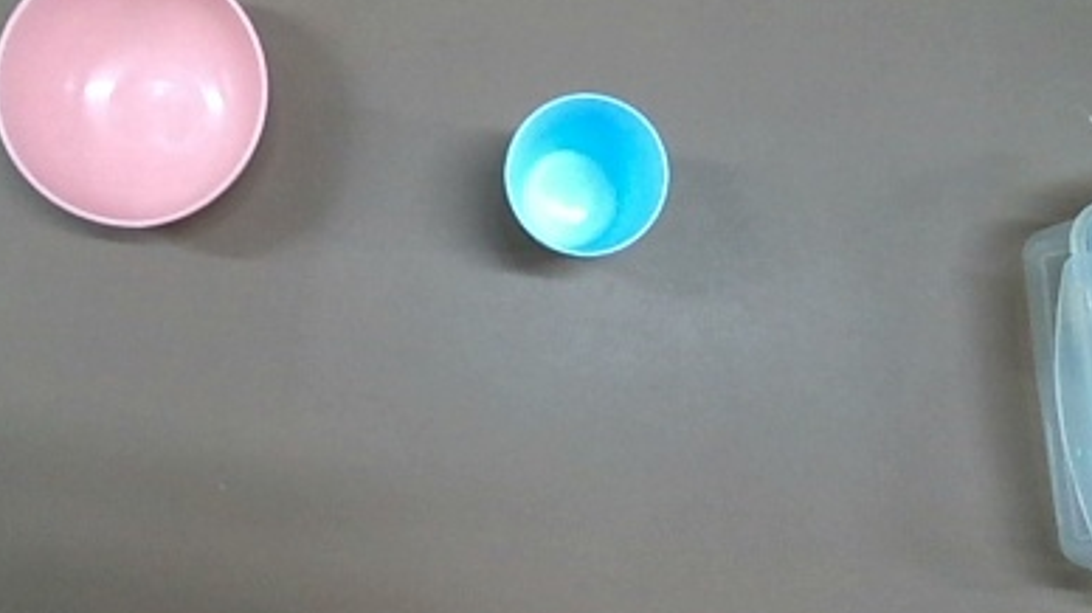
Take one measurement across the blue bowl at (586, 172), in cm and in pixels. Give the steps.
Physical span ≈ 8.6 cm
Opposite edges: (529, 233), (642, 120)
Span in pixels = √((642 − 529)² + (233 − 120)²) = 160 px
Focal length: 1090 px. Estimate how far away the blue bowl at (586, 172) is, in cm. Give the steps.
Distance = focal length × physical span / span in pixels = 1090 × 8.6 / 160 = 58.6 cm
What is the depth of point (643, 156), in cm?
54.5
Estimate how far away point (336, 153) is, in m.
0.589
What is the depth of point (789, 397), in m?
0.599
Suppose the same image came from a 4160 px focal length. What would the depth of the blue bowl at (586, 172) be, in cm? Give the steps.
Distance = focal length × physical span / span in pixels = 4160 × 8.6 / 160 = 223.6 cm
